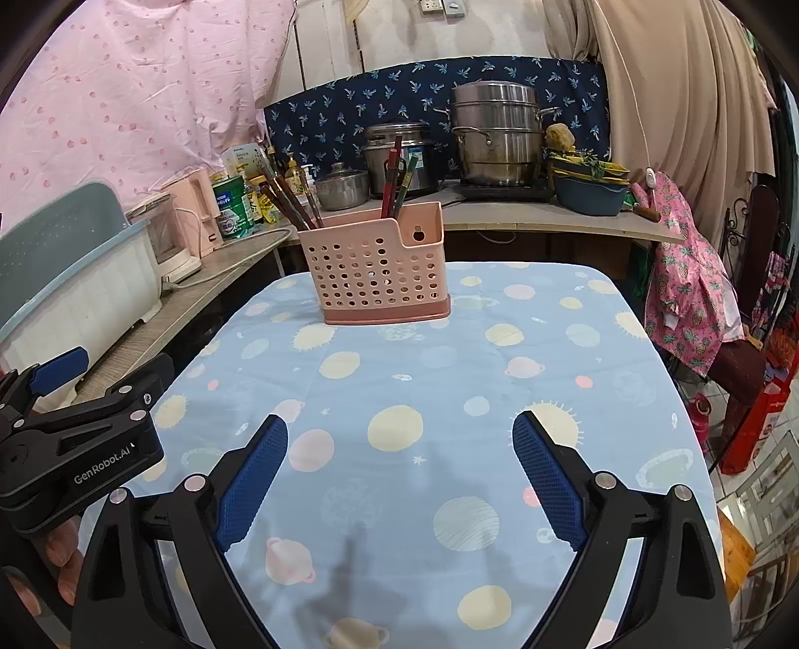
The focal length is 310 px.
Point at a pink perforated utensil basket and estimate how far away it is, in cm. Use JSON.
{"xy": [375, 271], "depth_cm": 38.8}
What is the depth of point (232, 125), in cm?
88.9
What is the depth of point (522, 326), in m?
0.375
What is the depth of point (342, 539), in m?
0.197
